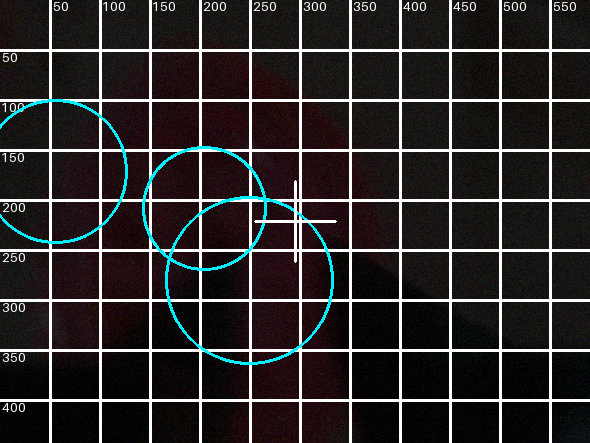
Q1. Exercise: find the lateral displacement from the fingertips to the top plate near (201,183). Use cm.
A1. 2.5 cm left, roughly.

